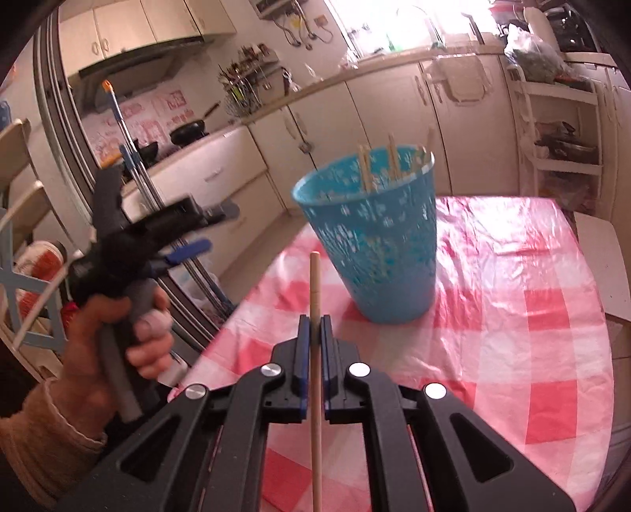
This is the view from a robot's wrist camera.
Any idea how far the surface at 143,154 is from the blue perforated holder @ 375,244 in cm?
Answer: 139.5
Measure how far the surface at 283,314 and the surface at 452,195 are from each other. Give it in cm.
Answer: 110.7
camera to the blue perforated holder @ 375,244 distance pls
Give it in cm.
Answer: 18.0
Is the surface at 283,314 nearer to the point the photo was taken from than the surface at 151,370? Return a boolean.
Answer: False
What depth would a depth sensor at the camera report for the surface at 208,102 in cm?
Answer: 158.3
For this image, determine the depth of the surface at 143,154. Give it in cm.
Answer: 97.7
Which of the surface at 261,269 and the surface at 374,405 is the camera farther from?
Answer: surface at 261,269
